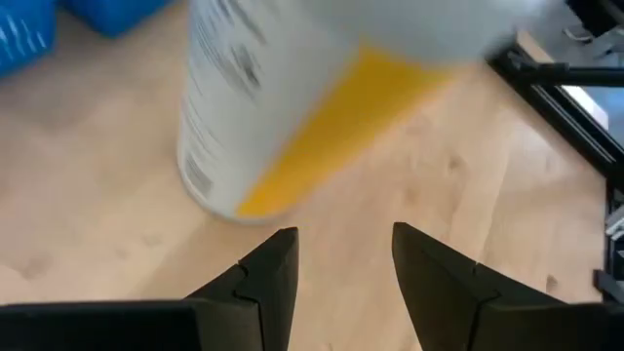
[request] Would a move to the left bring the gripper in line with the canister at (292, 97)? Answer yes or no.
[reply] yes
